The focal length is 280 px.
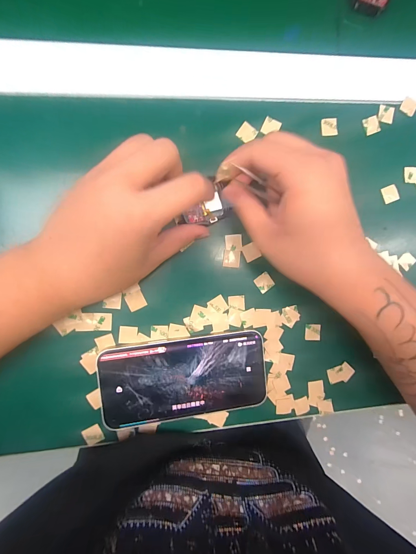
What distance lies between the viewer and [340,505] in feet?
0.807

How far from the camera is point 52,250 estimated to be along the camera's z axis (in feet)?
0.593

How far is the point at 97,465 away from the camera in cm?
20.3

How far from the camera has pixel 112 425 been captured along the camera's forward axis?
236mm

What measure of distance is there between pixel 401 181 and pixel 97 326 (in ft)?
1.041

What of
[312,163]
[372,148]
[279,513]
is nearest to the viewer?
[312,163]

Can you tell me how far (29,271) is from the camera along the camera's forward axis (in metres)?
0.181

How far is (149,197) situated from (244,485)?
0.806 feet

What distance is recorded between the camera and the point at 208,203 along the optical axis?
239 mm

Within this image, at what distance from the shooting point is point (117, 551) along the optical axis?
0.523 feet

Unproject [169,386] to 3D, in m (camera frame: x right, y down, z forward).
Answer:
(-0.033, 0.096, 0.242)

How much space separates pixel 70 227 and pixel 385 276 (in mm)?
219

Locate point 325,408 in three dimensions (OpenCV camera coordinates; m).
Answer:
(0.115, 0.129, 0.271)

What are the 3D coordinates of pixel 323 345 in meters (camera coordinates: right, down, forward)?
(0.112, 0.066, 0.268)

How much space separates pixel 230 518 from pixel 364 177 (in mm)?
313

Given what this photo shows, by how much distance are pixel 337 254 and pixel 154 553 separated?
21.7 cm

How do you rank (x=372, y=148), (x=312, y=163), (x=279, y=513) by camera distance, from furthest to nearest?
(x=372, y=148) > (x=279, y=513) > (x=312, y=163)

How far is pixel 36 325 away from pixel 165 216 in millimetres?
120

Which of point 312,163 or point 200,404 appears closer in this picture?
point 312,163

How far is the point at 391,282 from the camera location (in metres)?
0.198

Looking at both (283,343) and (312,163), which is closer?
(312,163)

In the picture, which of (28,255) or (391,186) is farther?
(391,186)

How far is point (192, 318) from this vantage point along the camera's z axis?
24.8 centimetres
